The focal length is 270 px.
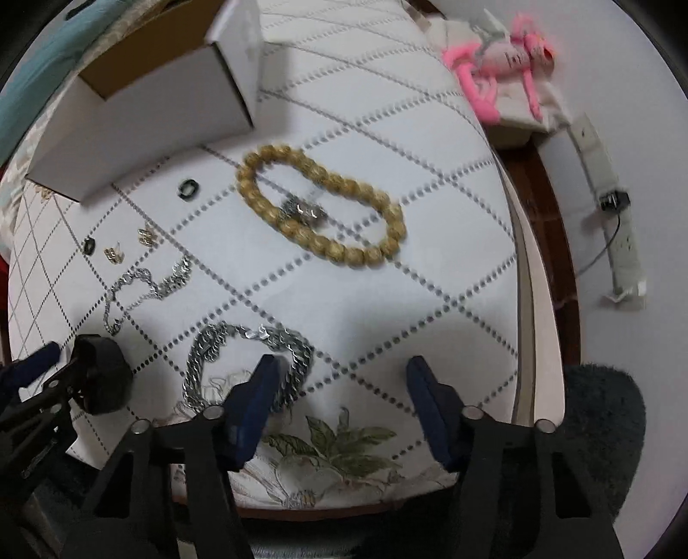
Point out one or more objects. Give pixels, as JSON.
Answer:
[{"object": "tan bead bracelet", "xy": [322, 210]}, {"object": "power strip", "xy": [610, 207]}, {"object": "pink plush toy", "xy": [503, 51]}, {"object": "thick silver chain bracelet", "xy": [250, 361]}]

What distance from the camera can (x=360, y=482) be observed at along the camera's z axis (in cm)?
11.7

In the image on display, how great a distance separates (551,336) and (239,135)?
240 mm

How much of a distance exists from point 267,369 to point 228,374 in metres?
0.04

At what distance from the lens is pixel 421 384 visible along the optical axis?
96mm

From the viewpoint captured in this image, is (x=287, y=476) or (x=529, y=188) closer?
(x=287, y=476)

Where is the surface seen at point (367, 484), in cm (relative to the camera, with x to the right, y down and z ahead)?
(1.4, 10.5, 11.7)

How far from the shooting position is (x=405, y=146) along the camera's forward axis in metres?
0.13

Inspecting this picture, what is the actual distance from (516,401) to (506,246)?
0.09 m

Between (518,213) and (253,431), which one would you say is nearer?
(253,431)

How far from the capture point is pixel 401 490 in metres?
0.12

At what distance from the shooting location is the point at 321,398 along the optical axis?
122mm

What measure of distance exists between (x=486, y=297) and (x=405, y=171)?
8.0 cm

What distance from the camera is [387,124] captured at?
132 mm

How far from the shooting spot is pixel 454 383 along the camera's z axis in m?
0.12

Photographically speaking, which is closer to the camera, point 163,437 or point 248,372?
point 163,437

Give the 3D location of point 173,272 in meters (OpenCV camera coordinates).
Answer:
(-0.094, -0.011, 0.127)

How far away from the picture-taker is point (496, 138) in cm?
47.3
